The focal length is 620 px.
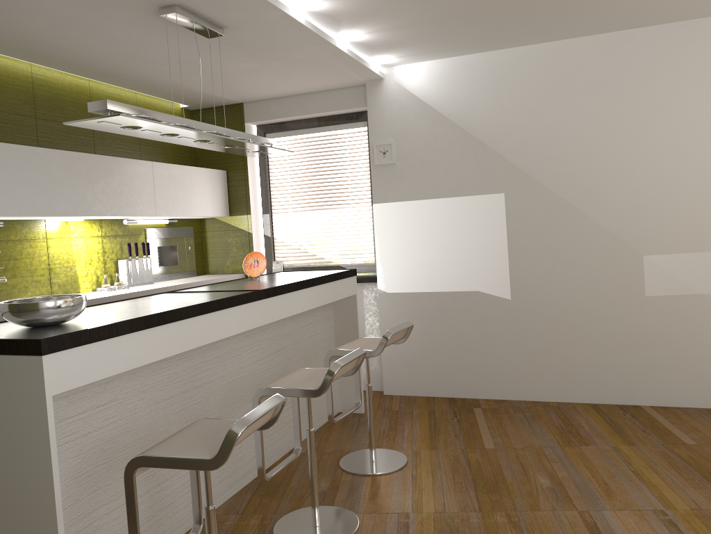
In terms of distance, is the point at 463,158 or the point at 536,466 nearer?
the point at 536,466

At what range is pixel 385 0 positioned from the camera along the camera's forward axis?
3.59 metres

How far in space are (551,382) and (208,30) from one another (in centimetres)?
352

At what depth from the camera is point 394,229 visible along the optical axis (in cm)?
517

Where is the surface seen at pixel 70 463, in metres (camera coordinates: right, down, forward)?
(-1.10, 0.76, 2.38)

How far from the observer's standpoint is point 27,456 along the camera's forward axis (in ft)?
6.87

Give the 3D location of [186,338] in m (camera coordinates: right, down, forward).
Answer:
(-0.76, 0.32, 2.76)

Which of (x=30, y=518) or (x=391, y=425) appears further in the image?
(x=391, y=425)

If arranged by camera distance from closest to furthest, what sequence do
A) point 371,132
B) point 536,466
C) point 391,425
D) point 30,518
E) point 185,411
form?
1. point 30,518
2. point 185,411
3. point 536,466
4. point 391,425
5. point 371,132

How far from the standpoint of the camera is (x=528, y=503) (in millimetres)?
3118

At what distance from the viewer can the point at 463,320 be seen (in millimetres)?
5026

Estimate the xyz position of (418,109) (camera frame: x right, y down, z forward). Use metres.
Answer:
(0.51, -1.28, 5.02)

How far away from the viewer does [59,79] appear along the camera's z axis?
4.42m

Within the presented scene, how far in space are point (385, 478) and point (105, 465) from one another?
1.61 metres

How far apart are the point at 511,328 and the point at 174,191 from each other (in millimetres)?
2952

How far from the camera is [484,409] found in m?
4.74

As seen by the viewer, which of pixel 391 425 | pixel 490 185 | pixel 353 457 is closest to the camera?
pixel 353 457

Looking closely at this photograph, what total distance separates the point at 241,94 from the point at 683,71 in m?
3.47

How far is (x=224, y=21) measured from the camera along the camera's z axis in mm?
3524

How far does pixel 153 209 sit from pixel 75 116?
34.2 inches

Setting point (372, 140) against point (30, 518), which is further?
point (372, 140)

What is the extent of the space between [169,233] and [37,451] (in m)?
3.58

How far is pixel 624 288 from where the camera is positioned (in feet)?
15.0
